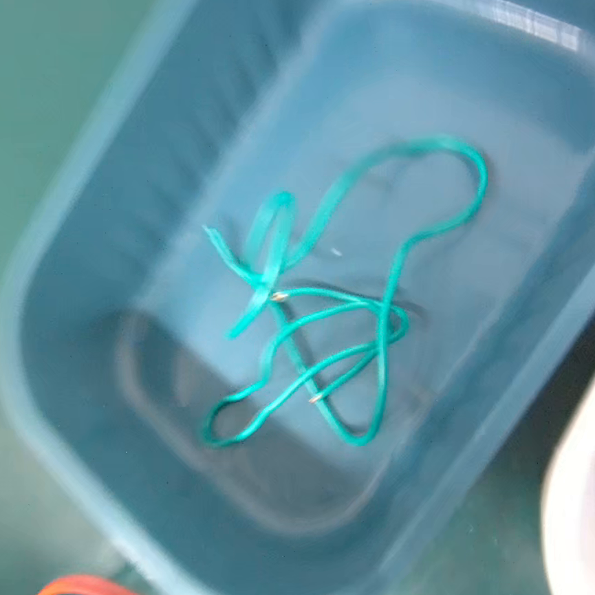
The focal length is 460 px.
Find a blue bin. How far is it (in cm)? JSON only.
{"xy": [586, 71], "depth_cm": 17.2}
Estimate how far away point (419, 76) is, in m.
0.195
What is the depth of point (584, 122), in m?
0.171
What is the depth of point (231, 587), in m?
0.138
